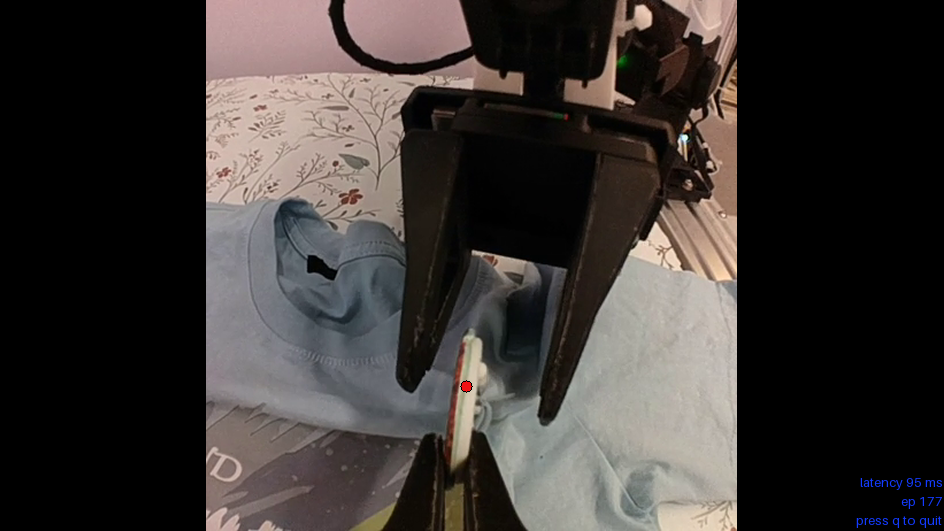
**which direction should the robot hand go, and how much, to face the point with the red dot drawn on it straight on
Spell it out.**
right by zero centimetres; up by two centimetres

